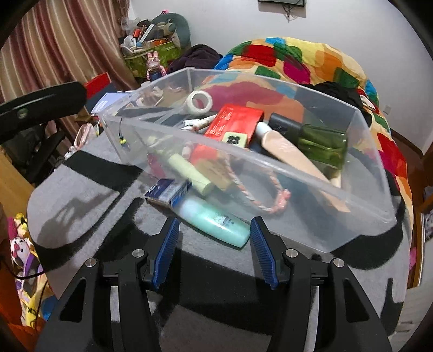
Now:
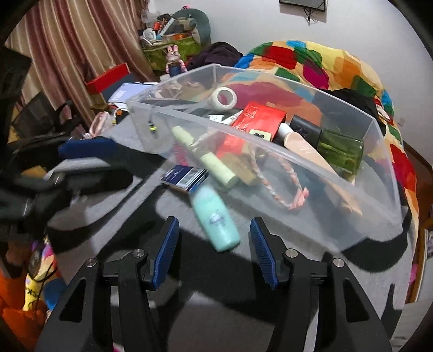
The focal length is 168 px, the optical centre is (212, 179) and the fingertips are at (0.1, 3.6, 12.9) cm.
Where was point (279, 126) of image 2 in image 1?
[256, 126]
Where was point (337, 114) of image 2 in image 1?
[319, 108]
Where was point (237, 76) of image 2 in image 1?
[217, 78]
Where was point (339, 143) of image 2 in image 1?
[322, 137]
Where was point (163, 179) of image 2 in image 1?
[147, 194]
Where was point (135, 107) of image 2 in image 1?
[106, 120]
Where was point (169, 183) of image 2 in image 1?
[152, 198]
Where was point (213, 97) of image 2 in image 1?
[188, 102]
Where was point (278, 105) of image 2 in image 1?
[258, 104]
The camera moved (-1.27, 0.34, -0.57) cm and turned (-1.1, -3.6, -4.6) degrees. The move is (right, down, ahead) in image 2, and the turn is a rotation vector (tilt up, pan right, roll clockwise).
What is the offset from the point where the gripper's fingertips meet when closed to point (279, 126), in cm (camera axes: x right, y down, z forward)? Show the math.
Same point in image 1: (256, 126)
Lens distortion: small
Without the rotation = (256, 126) rotated by (1.1, 3.6, 4.6) degrees = (272, 126)
Shift in x = 272 - 279 = -7 px, too small to triangulate
Depth by eye ≈ 18.8 cm
Right of the camera ≈ 8.3 cm
Down from the camera ≈ -6.6 cm
Offset = (right, down, depth) - fingertips = (8.3, -6.6, 18.8) - (0.1, 3.6, 12.9) = (8.2, -10.2, 5.9) cm
If I closed now, would that point be between the fingertips? no
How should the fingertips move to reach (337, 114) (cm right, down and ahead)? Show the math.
Same point in image 1: (319, 108)
Lens distortion: too large to triangulate
Depth by eye ≈ 16.0 cm
Right of the camera ≈ 16.1 cm
Down from the camera ≈ -8.4 cm
Offset = (right, down, depth) - fingertips = (16.1, -8.4, 16.0) - (0.1, 3.6, 12.9) = (16.0, -12.0, 3.1) cm
If I closed now, would that point be between the fingertips? no
